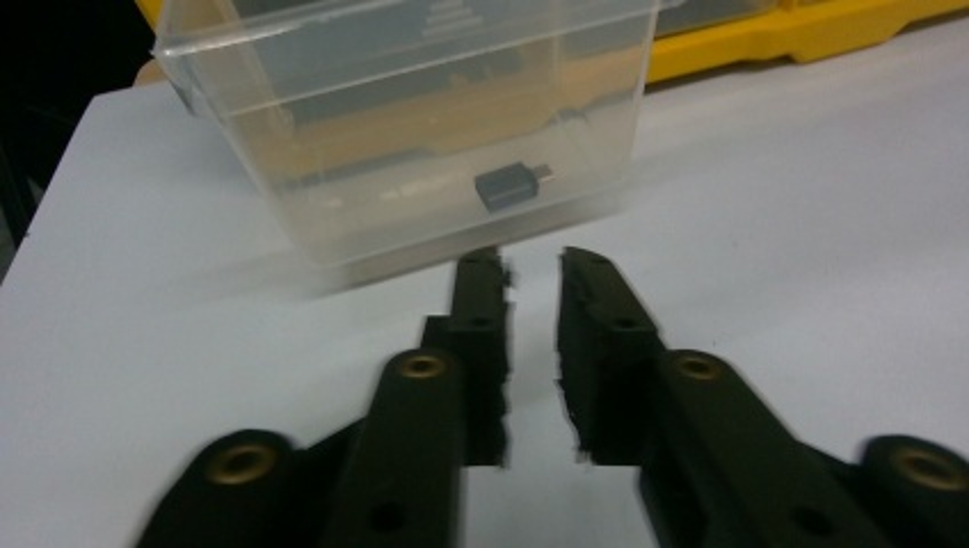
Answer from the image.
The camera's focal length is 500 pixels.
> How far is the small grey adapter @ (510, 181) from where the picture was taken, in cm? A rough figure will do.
Its depth is about 16 centimeters.
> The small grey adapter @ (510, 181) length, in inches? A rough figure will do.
Maybe 1 inch.
